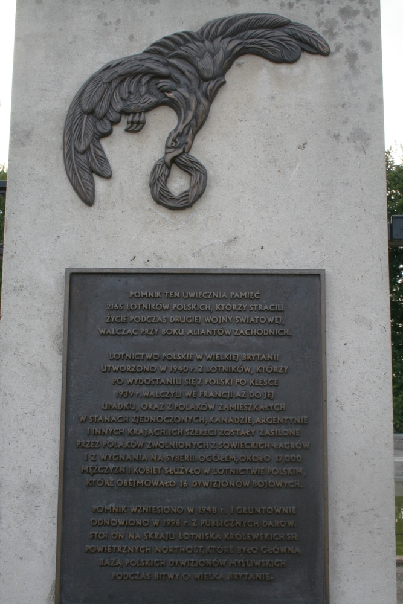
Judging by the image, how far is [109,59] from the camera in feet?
12.5

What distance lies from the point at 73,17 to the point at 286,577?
402 centimetres

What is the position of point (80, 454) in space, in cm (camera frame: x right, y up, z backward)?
(-77, -97, -344)

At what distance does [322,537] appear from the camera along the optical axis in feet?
11.0

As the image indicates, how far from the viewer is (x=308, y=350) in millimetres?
3525

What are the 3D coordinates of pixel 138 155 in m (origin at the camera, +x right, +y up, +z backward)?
(-0.44, 1.02, -3.78)

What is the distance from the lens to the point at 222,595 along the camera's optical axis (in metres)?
3.30

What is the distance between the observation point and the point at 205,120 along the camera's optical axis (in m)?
3.78

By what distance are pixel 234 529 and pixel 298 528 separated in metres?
0.40

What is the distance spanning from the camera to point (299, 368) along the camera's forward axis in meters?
3.51

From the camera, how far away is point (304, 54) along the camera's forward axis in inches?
151

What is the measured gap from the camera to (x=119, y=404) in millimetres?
3484

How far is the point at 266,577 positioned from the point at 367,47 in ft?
11.8

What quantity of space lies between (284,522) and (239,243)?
1.81 m

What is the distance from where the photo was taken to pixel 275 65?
3.84m

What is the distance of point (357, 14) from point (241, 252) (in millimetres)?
1918

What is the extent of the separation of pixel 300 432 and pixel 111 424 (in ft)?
3.97

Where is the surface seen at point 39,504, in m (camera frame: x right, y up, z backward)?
(-1.02, -1.28, -3.42)
